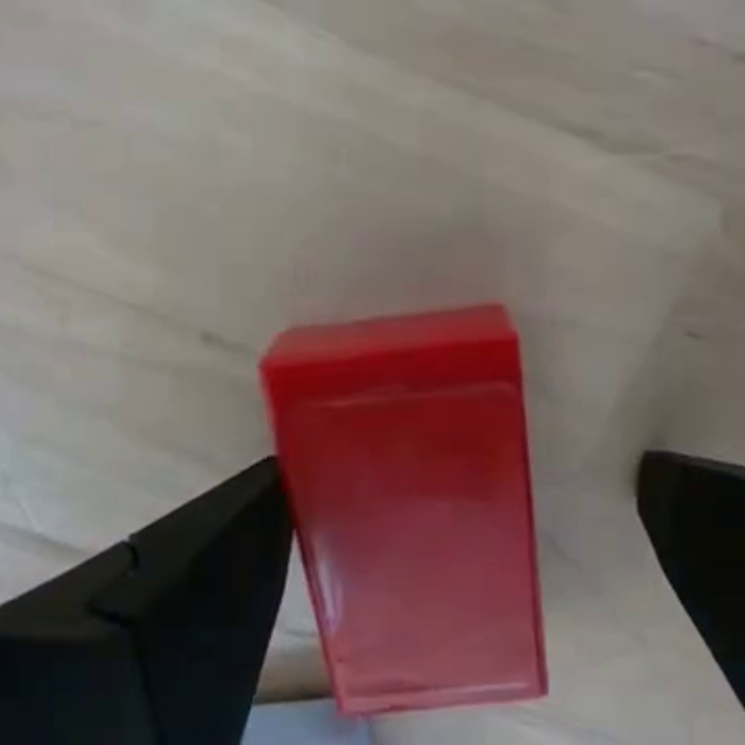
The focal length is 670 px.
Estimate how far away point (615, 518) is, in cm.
11.1
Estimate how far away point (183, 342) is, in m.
0.103
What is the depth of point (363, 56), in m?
0.088
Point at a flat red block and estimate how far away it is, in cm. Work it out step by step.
Pixel: (402, 580)
Edges: (295, 526), (529, 499)
Span in pixels = sqrt((529 - 295)**2 + (526 - 499)**2) = 236 px
Actual span ~ 3.2 cm
Distance from the camera = focal length * actual span / span in pixels = 670 * 3.2 / 236 = 9.1 cm
